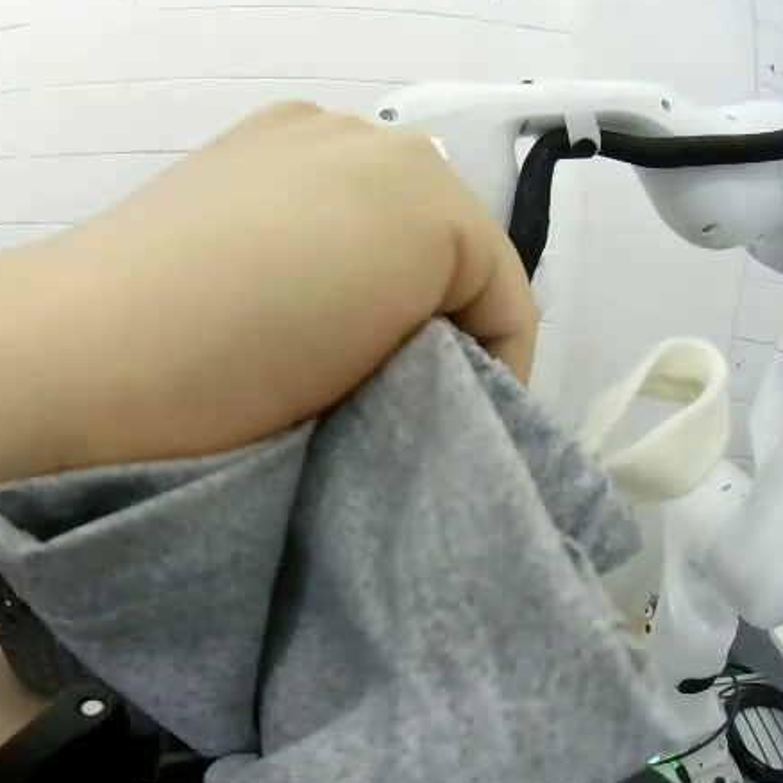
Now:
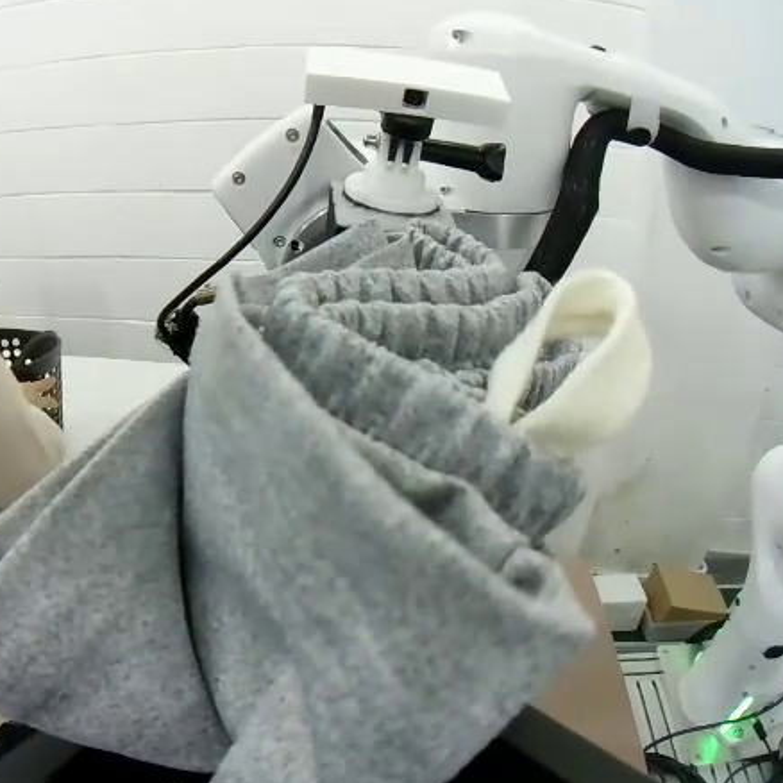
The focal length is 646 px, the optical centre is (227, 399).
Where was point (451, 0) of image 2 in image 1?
[371, 30]
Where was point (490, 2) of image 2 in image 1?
[411, 31]
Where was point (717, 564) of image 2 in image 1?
hidden
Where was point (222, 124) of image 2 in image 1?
[141, 156]
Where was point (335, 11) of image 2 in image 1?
[254, 43]
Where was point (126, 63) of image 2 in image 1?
[51, 96]
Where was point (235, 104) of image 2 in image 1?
[153, 137]
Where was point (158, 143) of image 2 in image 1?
[78, 176]
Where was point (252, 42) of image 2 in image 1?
[173, 74]
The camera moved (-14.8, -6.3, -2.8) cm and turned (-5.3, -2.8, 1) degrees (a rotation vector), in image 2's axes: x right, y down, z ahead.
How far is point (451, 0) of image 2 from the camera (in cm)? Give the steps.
Same point in image 1: (371, 30)
Lens distortion: too large to triangulate
Depth by eye ≈ 132.7 cm
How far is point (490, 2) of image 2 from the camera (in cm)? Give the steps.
Same point in image 1: (411, 31)
Lens distortion: too large to triangulate
Depth by eye ≈ 130.4 cm
